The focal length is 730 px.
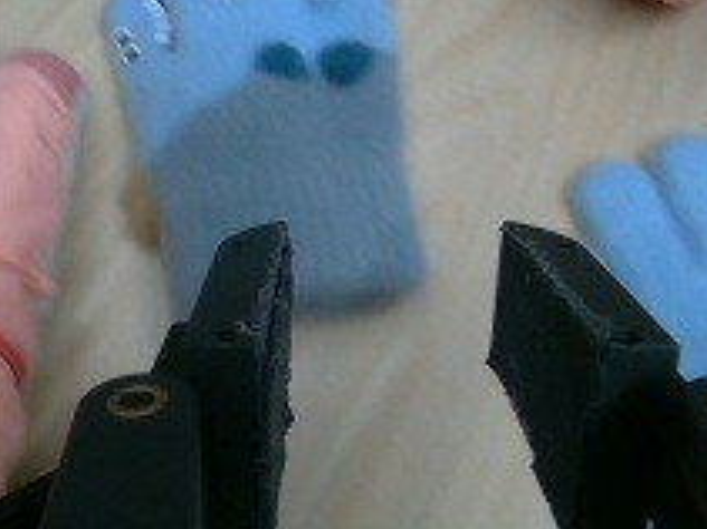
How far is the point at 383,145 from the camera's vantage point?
17.1 cm

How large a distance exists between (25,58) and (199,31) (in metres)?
0.041

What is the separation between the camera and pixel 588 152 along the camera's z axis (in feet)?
0.612

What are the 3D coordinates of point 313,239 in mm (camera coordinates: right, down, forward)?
(-9, -5, 154)

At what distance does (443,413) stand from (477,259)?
3.8cm

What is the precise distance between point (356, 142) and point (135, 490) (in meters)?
0.122

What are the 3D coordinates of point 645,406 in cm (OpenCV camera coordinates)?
(2.9, 1.4, 7.3)

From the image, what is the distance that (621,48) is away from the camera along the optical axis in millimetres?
201

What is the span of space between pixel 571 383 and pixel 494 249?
3.81 inches

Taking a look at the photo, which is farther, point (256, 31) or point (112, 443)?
point (256, 31)

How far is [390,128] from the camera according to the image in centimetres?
17.4

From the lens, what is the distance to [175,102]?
6.69 inches

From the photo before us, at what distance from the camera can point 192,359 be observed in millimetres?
71

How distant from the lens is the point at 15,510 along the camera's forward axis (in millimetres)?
65

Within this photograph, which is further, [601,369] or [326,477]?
[326,477]

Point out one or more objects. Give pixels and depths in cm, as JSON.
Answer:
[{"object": "blue glove", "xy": [276, 88], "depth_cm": 17.2}]

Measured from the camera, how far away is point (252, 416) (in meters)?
0.072

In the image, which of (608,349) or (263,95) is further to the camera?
(263,95)
